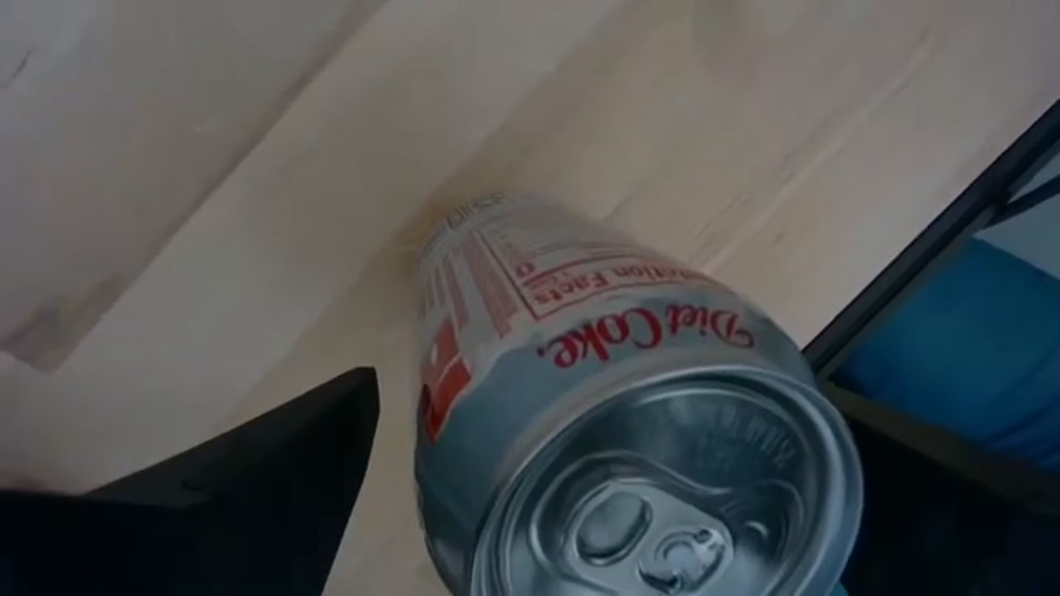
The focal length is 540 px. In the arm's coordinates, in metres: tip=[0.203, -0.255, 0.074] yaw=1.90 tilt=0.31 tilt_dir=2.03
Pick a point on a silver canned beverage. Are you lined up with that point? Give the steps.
Silver canned beverage: at (638, 469)
Going straight down, the gripper lands at: (583, 397)
Error right in the picture ≈ -0.010 m (measured parallel to the ground, though from here the point appears right of the landing spot)
Error up in the picture ≈ 0.012 m (measured parallel to the ground, though from here the point appears below the landing spot)
Picture right, in the arm's axes = (cos(yaw), sin(yaw)) = (cos(1.90), sin(1.90)) = (-0.323, 0.946)
Picture up, in the arm's axes = (-sin(yaw), cos(yaw)) = (-0.946, -0.323)
Move = error right × picture right + error up × picture up = -0.010 × (-0.323, 0.946) + 0.012 × (-0.946, -0.323) = (-0.008, -0.013) m
Goal = tip + move = (0.203, -0.255) + (-0.008, -0.013) = (0.195, -0.268) m
Length of the move = √((-0.008)² + (-0.013)²) = 0.015 m
Lined up (within 0.02 m)? 0.015 < 0.02, so yes
